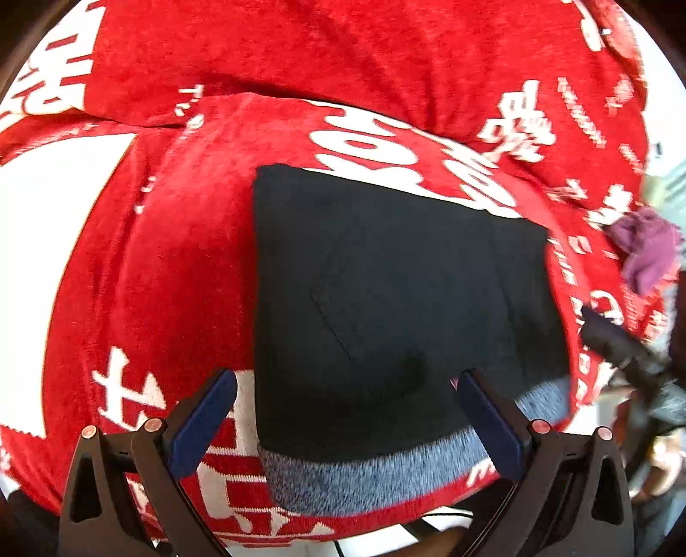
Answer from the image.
Depth-wise, of pixel (214, 287) and pixel (369, 136), the nearer is pixel (214, 287).
The z-distance from the camera to pixel (200, 353) is 151 millimeters.
The actual distance between pixel (200, 353) and pixel (222, 438) is close to 58 millimeters.
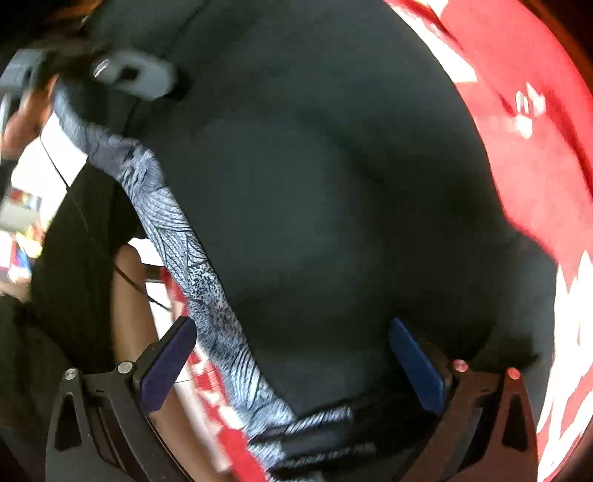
The z-distance from the camera to pixel (445, 284) is 98 millimeters.
The actual distance between pixel (360, 299) and pixel (202, 373) is close to 146 millimeters.
